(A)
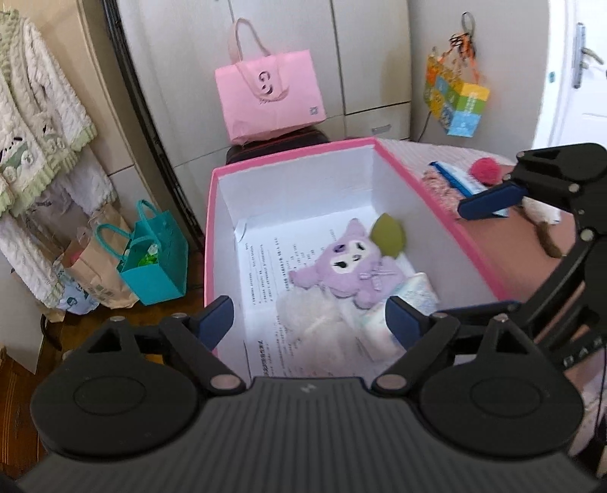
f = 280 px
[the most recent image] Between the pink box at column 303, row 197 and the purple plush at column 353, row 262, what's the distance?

roughly 125 mm

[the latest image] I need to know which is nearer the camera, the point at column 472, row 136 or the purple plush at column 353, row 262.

the purple plush at column 353, row 262

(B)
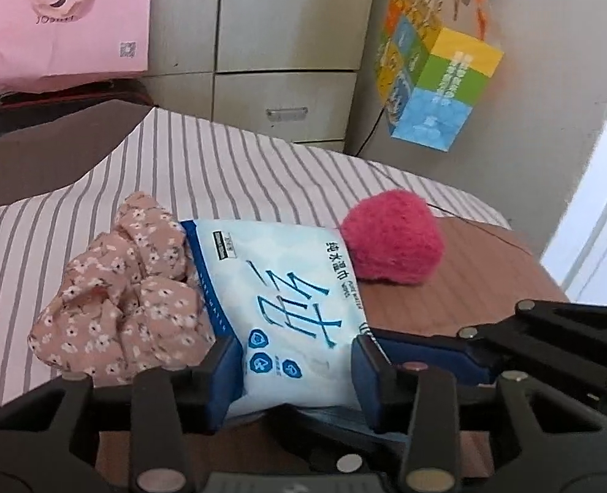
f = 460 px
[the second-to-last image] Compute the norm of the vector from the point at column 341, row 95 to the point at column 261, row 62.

roughly 365 mm

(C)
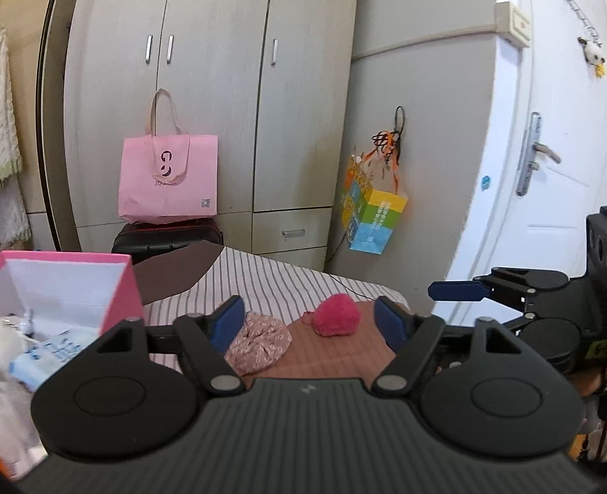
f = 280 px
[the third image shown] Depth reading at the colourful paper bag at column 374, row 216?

roughly 748 mm

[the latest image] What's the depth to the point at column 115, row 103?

roughly 692 mm

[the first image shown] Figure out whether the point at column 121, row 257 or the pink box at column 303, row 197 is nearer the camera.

the pink box at column 303, row 197

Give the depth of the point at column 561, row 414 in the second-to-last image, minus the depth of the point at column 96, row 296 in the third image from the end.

-775 mm

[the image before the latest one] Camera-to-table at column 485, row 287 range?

roughly 269 mm

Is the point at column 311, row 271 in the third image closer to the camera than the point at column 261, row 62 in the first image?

yes

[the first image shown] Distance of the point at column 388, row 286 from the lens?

roughly 270 mm

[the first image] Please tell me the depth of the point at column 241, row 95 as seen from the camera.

roughly 795 mm

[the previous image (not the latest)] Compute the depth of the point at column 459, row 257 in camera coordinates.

roughly 289 mm

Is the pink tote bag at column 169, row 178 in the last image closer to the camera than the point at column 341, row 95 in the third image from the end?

yes

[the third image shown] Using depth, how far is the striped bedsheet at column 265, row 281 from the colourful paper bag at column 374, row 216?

roughly 405 mm

